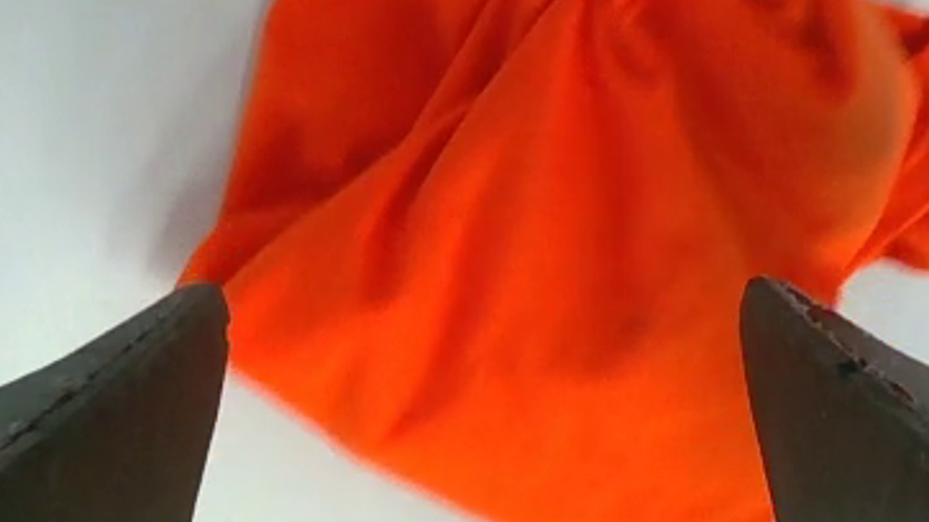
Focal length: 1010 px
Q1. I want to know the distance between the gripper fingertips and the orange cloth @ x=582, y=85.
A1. 3.5 in

